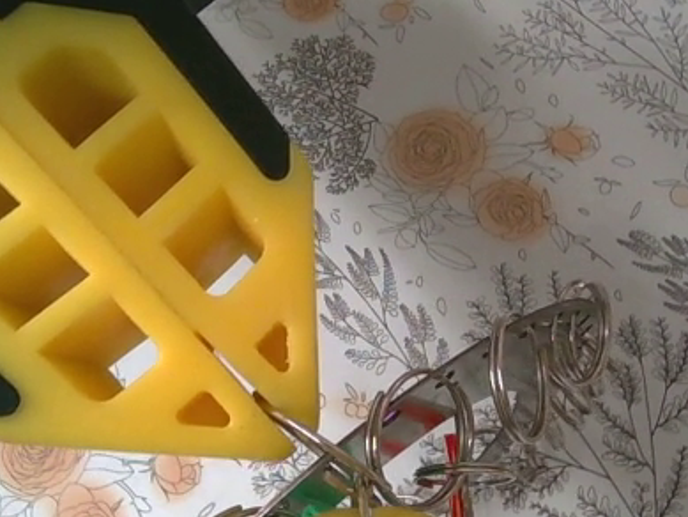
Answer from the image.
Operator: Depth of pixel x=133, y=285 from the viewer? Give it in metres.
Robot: 0.082m.
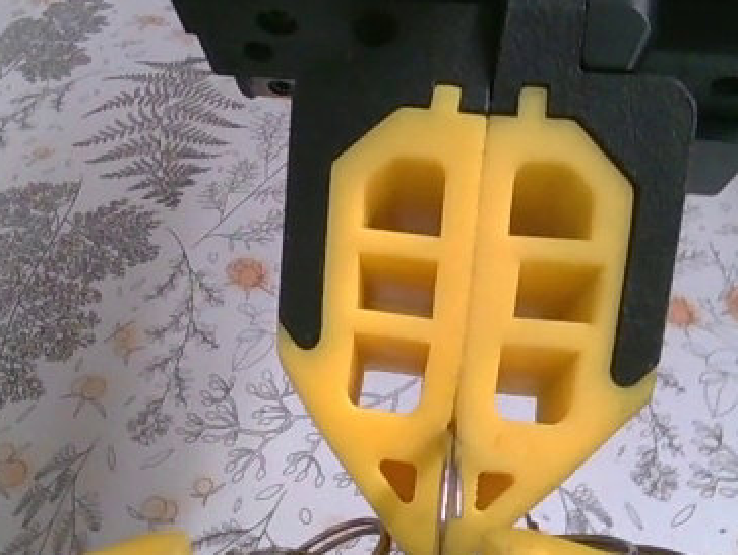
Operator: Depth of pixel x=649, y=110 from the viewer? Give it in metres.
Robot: 0.102m.
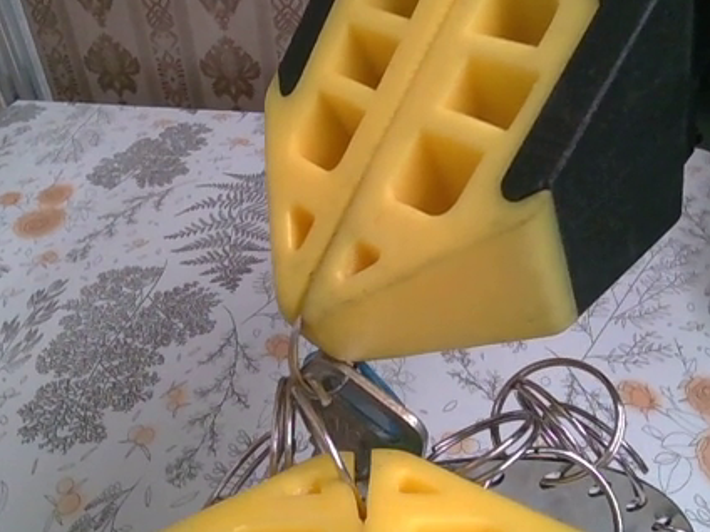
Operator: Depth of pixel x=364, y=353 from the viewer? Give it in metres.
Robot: 0.099m.
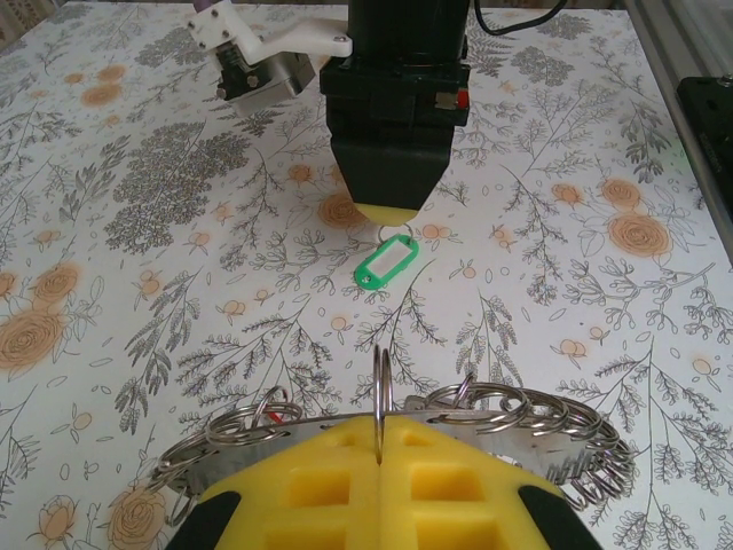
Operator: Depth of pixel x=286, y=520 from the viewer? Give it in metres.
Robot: 0.058m.
